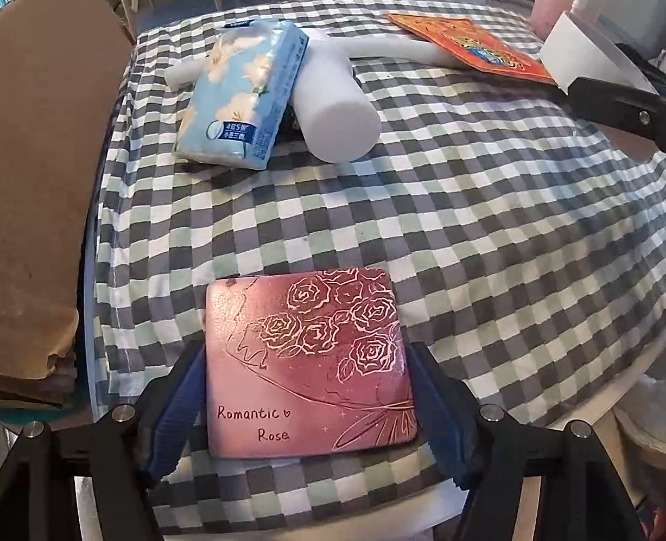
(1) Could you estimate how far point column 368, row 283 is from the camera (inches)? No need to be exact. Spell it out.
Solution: five inches
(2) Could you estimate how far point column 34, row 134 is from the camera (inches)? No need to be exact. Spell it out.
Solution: four inches
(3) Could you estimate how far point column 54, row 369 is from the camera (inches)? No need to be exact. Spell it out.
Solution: three inches
